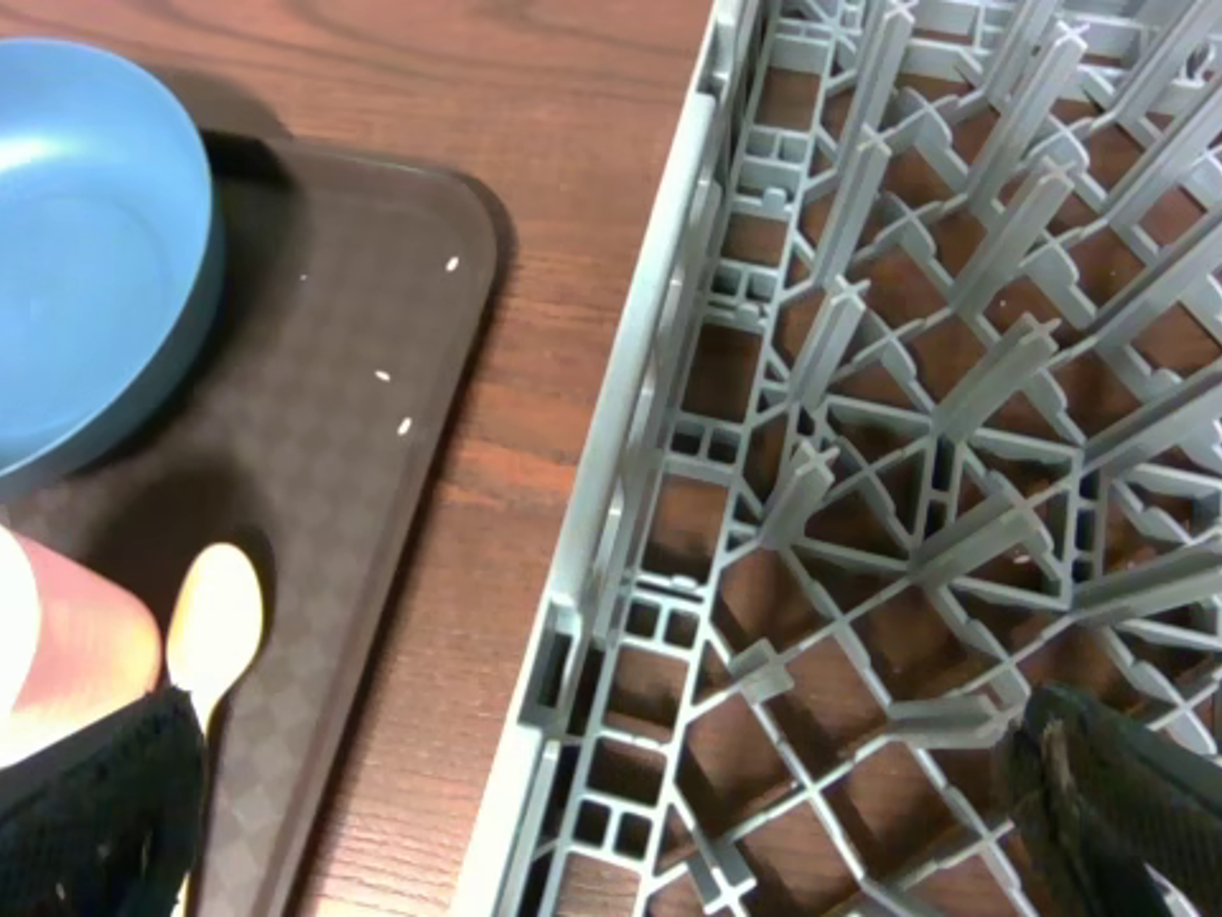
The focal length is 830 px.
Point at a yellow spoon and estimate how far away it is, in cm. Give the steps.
Position in the image: (212, 638)
Edge pixels: (172, 624), (256, 652)
Apparent span = √((256 − 172)² + (652 − 624)²) = 89 px
Actual span ≈ 3.3 cm
Depth = focal length × actual span / apparent span = 830 × 3.3 / 89 = 30.8 cm
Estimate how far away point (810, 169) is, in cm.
33.7
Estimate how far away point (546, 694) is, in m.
0.207
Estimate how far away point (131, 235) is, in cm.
36.0
